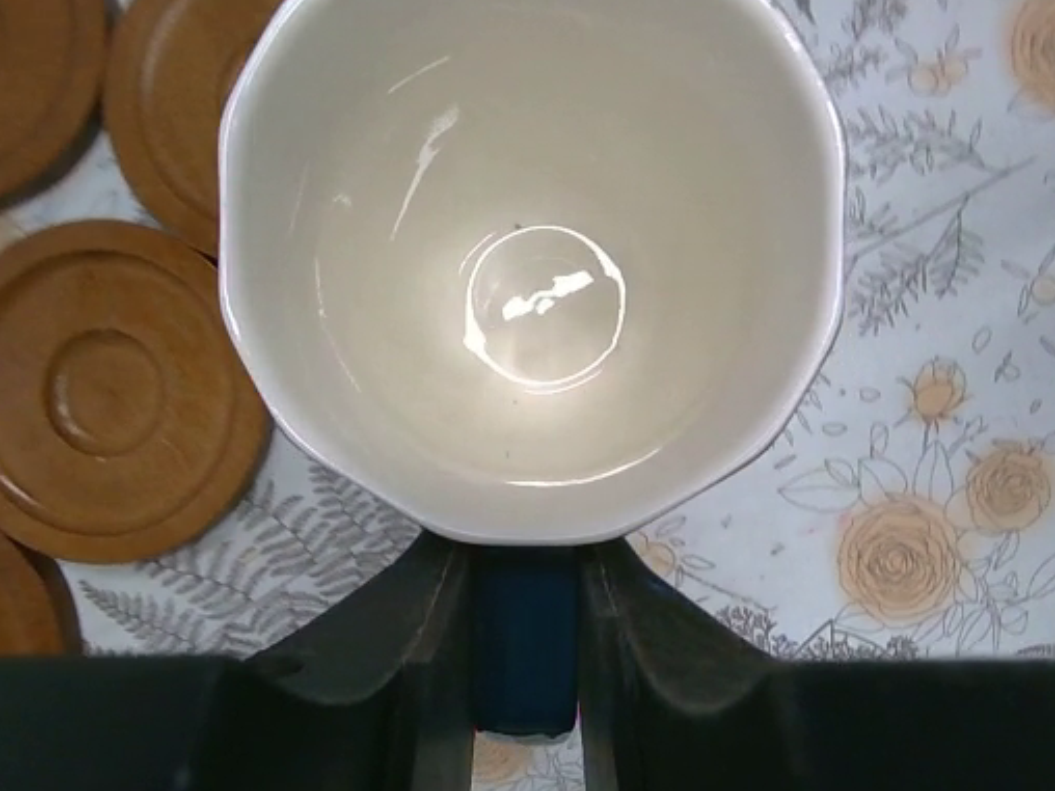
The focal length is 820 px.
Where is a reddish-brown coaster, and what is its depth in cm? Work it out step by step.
Location: (102, 420)
Endpoints: (34, 235), (150, 555)
Apparent size = sqrt((150 - 34)^2 + (555 - 235)^2) = 340 px
Physical size ≈ 10.7 cm
Distance = focal length * physical size / apparent size = 820 * 10.7 / 340 = 25.8 cm
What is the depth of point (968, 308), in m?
0.257
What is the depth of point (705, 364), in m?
0.112
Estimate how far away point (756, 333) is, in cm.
10.6
